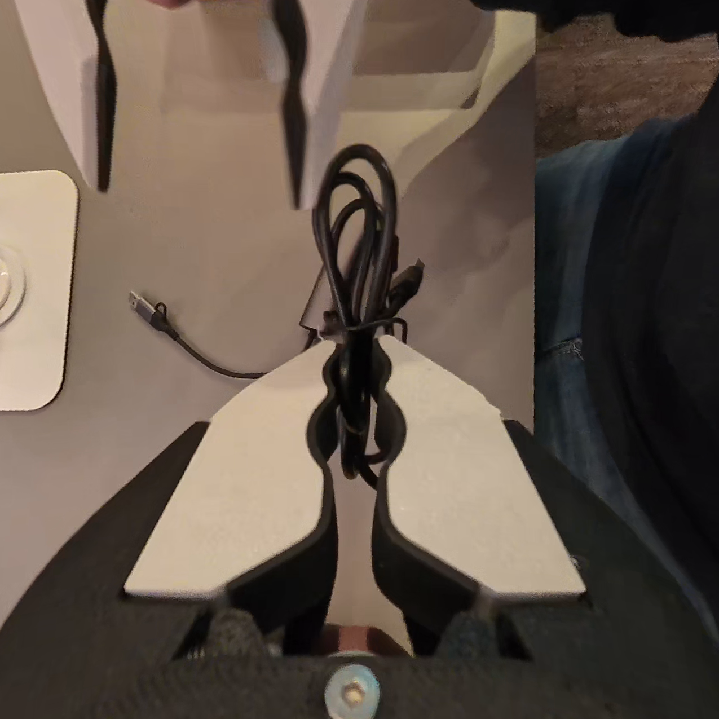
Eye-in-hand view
### Less than 80 cm from the camera: is that where pixel (338, 495) is? Answer yes or no.
yes

### depth from camera for pixel (391, 195)
(in cm) Round it.
14 cm, roughly.

### Is pixel (671, 141) located more distant from the camera compared to pixel (223, 503)? Answer yes or no.
yes

### How far from pixel (110, 138) is pixel (248, 184) (cm)? Round it.
That's roughly 33 cm.

### what is distance of pixel (248, 184) to the camera
(in cm) Round it.
About 42 cm from the camera.

### Which one's further back, pixel (110, 138) or pixel (272, 497)?
The farther one is pixel (110, 138).

### What distance is there between pixel (272, 497) and pixel (391, 195) (cm)? Round it.
Roughly 10 cm.

